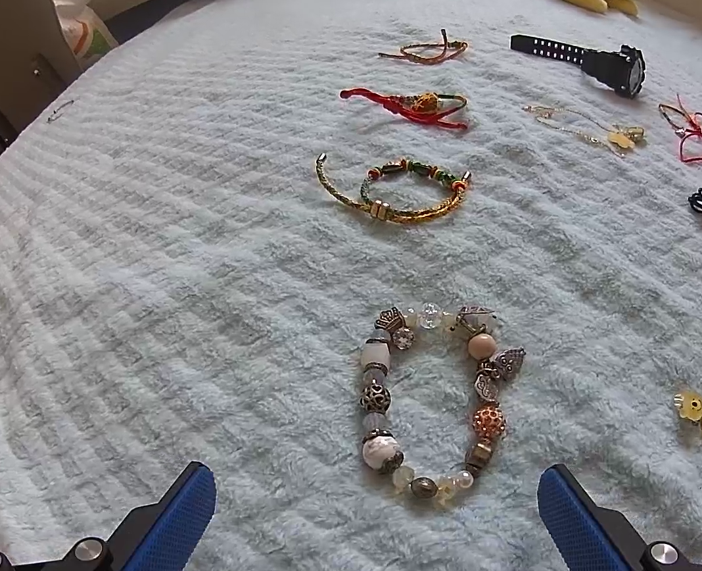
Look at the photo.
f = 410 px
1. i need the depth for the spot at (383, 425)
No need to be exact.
13cm
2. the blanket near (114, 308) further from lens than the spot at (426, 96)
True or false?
false
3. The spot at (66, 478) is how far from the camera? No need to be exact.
12cm
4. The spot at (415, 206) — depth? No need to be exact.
19cm
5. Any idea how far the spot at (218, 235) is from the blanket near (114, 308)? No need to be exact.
6cm
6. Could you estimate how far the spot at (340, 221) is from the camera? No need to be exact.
19cm
